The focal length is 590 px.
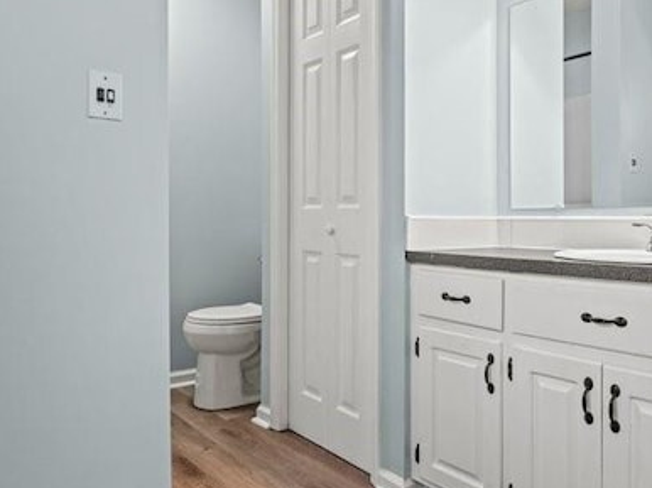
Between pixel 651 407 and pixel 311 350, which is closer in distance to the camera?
pixel 651 407

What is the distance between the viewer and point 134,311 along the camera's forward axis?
1.62m

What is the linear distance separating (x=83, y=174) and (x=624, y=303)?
4.49 feet

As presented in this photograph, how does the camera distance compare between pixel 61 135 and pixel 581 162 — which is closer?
pixel 61 135

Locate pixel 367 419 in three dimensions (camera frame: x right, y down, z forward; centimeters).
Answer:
(16, 66, 227)

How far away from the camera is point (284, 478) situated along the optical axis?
2.32m

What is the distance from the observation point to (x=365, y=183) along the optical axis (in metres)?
2.23

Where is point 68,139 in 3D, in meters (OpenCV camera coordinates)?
(-0.63, -0.26, 1.50)

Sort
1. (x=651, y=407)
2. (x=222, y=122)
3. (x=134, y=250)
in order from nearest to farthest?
(x=651, y=407) → (x=134, y=250) → (x=222, y=122)

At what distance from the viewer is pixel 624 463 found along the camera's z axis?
140 centimetres

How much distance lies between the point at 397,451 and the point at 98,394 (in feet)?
3.45

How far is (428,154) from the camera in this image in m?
2.10

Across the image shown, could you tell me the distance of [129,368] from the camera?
1625mm

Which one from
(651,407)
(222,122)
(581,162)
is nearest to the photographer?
(651,407)

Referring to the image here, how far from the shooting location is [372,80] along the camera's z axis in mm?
2156

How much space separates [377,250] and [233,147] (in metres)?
1.91

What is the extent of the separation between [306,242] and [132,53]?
1271 mm

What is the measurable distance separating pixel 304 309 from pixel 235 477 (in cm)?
73

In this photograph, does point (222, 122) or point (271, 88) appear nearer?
point (271, 88)

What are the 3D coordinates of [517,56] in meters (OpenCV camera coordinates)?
(0.76, -0.75, 2.23)

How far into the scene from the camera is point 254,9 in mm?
3829

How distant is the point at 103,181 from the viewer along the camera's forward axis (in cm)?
155

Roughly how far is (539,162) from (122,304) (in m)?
1.53
